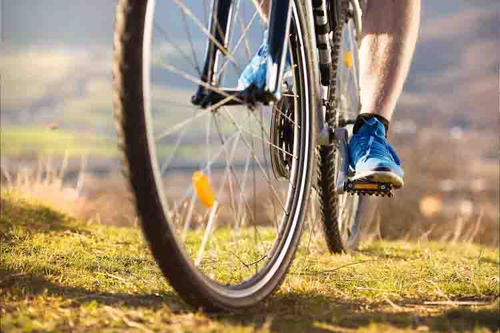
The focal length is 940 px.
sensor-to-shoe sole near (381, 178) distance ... 6 feet
